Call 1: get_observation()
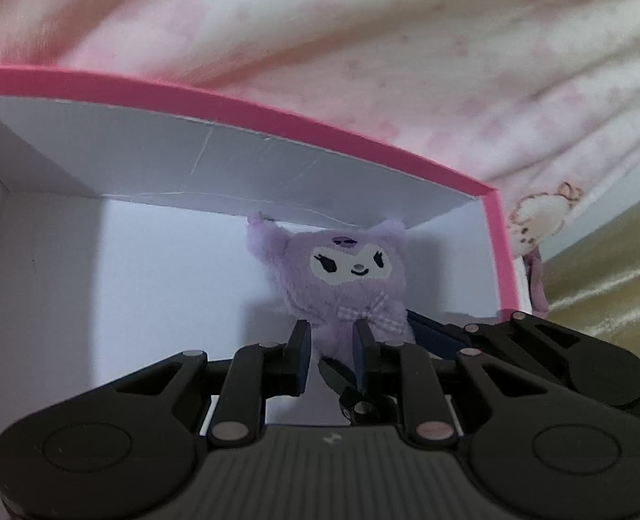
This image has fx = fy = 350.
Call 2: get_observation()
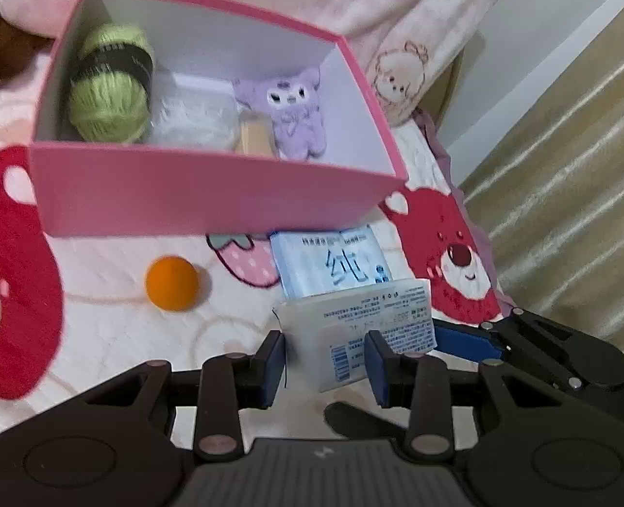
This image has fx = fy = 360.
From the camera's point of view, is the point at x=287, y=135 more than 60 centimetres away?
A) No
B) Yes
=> A)
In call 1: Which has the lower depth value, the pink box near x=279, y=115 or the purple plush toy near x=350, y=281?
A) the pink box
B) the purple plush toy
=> A)
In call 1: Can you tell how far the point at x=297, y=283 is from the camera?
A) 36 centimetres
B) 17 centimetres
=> B)
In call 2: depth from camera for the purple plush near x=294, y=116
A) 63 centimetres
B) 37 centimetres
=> B)
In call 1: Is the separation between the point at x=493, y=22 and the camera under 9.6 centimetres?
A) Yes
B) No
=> B)
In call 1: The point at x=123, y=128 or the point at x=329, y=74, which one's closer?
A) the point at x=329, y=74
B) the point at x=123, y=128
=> B)
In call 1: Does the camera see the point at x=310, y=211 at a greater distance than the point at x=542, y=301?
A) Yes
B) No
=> B)
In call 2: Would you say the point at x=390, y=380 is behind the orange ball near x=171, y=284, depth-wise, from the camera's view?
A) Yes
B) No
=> B)
